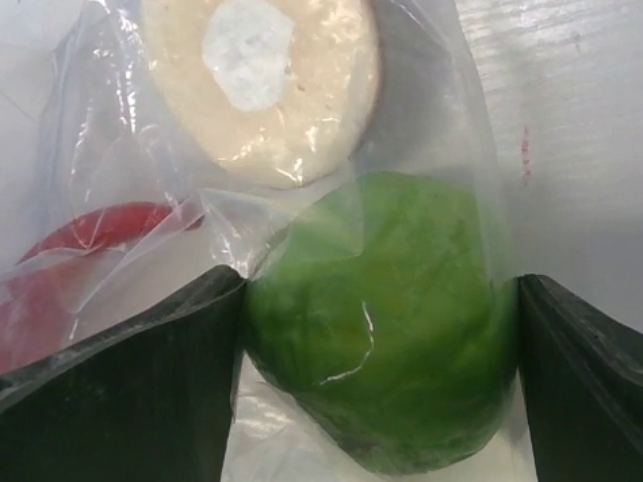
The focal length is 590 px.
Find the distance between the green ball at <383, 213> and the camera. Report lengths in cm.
about 12.0 centimeters
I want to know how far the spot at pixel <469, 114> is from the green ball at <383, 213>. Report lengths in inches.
about 2.6 inches
